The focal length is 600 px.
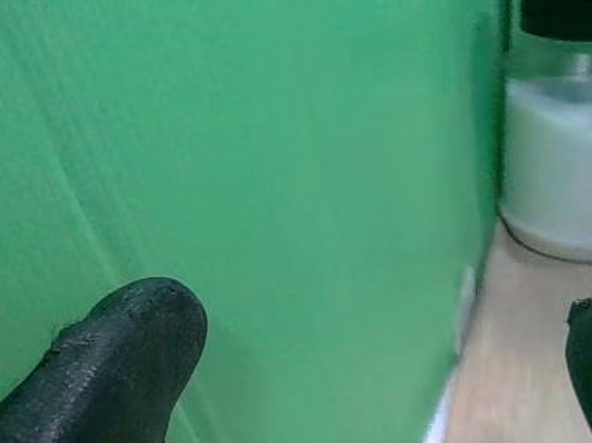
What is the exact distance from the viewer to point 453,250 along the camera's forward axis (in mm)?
308

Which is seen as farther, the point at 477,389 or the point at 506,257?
the point at 506,257

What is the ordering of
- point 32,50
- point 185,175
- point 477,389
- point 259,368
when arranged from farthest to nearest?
point 477,389
point 259,368
point 185,175
point 32,50

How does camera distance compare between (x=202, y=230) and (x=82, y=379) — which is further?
(x=202, y=230)

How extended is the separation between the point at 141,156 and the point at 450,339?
231 millimetres

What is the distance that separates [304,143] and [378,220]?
0.196 feet

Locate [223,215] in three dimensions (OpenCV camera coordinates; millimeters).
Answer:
(-16, -1, 136)

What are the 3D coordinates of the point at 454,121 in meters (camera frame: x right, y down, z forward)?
(0.083, -0.052, 0.308)

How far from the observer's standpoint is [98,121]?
105mm

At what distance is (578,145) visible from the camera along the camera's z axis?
0.332 meters

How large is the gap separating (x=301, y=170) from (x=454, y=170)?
164 mm

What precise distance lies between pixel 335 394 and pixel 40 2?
0.454 feet

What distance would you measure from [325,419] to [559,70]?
0.244 meters

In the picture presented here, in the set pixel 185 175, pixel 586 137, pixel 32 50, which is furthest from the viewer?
pixel 586 137

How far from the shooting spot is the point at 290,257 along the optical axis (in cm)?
16.2

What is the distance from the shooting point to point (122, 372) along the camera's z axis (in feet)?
0.238

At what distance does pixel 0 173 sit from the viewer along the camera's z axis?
3.51 inches

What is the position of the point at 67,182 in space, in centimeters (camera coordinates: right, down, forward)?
(-3.7, -0.6, 9.9)

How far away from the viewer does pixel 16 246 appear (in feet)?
0.298

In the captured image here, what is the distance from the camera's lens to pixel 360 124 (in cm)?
20.2

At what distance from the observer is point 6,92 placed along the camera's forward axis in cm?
9.0

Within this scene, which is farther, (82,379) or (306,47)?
(306,47)

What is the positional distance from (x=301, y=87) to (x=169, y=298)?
9.3cm
